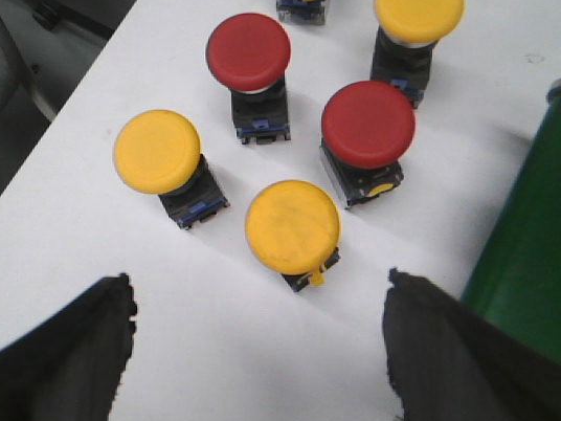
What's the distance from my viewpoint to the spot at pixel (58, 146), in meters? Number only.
0.304

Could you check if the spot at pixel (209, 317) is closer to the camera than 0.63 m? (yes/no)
yes

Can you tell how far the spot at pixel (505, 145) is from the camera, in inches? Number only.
11.1

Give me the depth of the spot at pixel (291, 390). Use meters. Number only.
0.261

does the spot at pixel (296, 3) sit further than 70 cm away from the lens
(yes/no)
no

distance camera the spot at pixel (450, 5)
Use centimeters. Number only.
22.3

